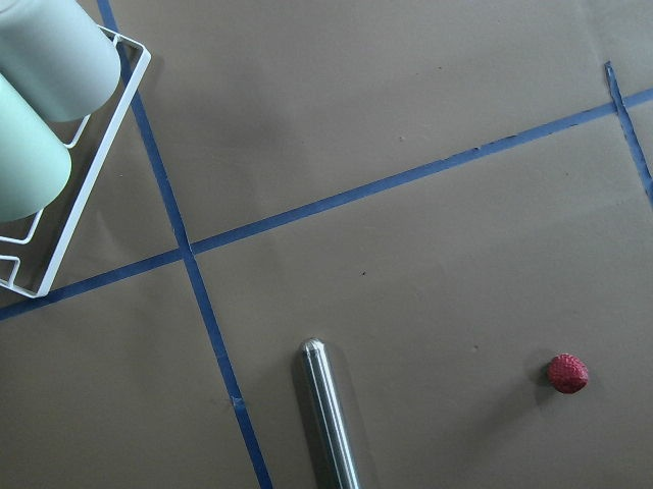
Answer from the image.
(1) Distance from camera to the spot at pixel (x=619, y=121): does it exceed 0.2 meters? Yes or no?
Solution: yes
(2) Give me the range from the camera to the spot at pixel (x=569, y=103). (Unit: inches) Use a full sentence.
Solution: From the lens, the spot at pixel (x=569, y=103) is about 16.4 inches away.
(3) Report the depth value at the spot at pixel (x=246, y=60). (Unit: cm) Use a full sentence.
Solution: Looking through the camera, the spot at pixel (x=246, y=60) is about 40.8 centimeters away.
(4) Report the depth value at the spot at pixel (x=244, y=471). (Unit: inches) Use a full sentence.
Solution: In this image, the depth of the spot at pixel (x=244, y=471) is roughly 15.5 inches.
